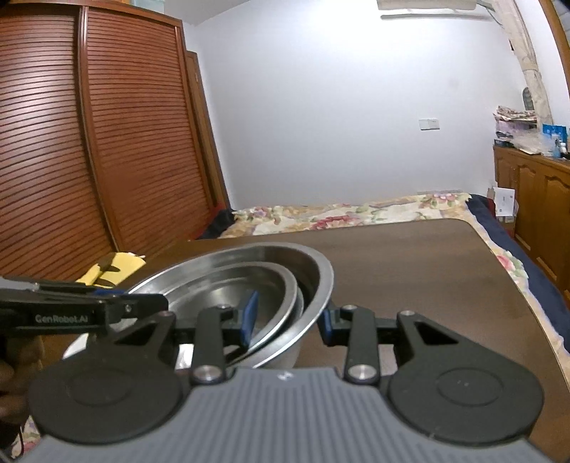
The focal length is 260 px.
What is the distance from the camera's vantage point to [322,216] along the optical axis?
1.389 meters

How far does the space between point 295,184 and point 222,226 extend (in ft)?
3.304

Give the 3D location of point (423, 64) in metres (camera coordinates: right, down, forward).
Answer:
(1.039, -1.307, 1.490)

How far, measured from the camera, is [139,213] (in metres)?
0.995

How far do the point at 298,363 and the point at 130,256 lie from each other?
2.675 ft

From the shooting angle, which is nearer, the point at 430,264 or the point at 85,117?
the point at 430,264

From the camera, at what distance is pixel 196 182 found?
136.4 cm

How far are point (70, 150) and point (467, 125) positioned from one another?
7.969ft

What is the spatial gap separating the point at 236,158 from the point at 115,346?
2378 millimetres

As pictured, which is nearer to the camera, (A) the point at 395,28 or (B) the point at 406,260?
(B) the point at 406,260

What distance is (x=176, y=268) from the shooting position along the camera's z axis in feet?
0.619

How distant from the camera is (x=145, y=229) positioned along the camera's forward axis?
1023mm

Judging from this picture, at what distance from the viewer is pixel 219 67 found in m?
1.981

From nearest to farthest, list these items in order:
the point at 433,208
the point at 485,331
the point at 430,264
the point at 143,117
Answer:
the point at 485,331, the point at 430,264, the point at 143,117, the point at 433,208

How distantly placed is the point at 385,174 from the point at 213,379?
210.4cm

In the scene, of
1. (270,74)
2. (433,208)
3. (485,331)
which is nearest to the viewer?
(485,331)

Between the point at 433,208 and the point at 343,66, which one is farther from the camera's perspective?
the point at 343,66

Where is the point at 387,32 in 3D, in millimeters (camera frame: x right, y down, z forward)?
(776, -1578, 1472)

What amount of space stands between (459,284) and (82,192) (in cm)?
110.7

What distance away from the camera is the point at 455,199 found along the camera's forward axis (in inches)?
44.54

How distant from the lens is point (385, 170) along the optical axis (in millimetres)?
1926

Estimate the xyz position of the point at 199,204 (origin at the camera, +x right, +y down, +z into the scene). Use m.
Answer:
(-0.487, -0.171, 1.383)

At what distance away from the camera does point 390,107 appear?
172.6 centimetres
